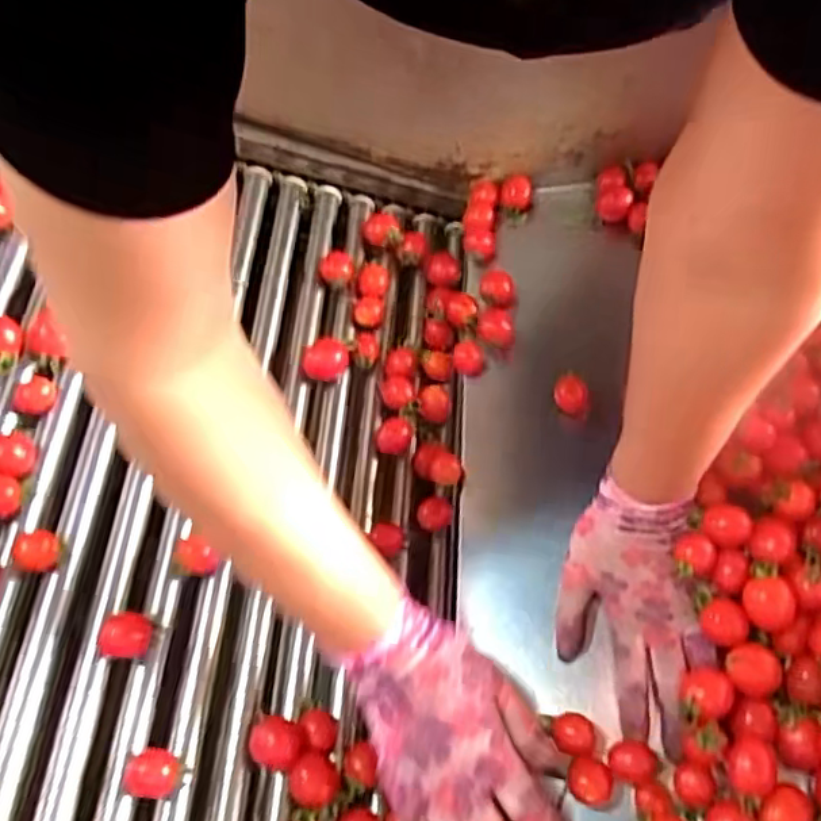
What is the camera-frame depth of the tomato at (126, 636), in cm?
48.5
